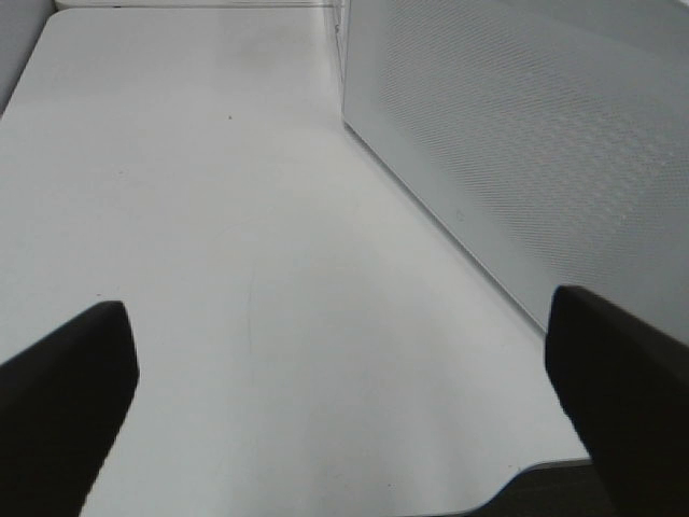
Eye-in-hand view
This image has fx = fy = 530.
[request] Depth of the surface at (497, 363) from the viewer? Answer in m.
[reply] 0.399
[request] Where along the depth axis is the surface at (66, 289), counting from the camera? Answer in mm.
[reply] 425
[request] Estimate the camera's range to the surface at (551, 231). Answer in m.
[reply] 0.353
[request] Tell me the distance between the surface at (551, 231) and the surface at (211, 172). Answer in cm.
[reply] 31.5
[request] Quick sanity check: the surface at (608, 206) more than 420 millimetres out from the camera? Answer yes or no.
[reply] No.
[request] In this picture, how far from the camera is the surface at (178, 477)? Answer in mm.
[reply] 340
